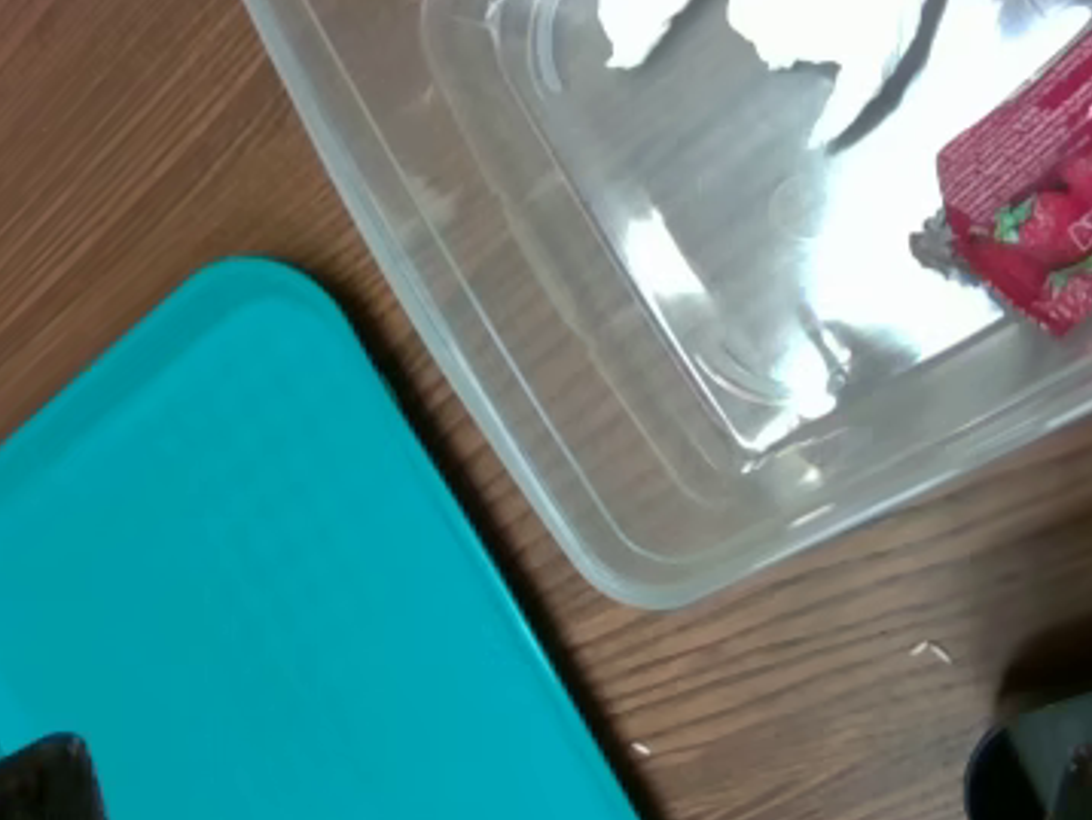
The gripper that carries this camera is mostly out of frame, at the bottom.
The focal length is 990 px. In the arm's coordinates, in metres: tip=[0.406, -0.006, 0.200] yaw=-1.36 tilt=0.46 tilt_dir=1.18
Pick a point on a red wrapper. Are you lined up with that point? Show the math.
Red wrapper: pixel (1072, 172)
Where the gripper would land: (781, 517)
Error right in the picture ≈ 0.050 m
Error up in the picture ≈ 0.070 m
Picture right, in the arm's axes = (cos(yaw), sin(yaw)) = (cos(-1.36), sin(-1.36)) = (0.209, -0.978)
Picture up, in the arm's axes = (-sin(yaw), cos(yaw)) = (0.978, 0.209)
Move = error right × picture right + error up × picture up = 0.050 × (0.209, -0.978) + 0.070 × (0.978, 0.209) = (0.079, -0.034) m
Goal = tip + move = (0.406, -0.006) + (0.079, -0.034) = (0.485, -0.040) m
Distance to move = √(0.079² + (-0.034)²) = 0.086 m
Lined up (within 0.02 m)? 0.086 ≥ 0.02, so no
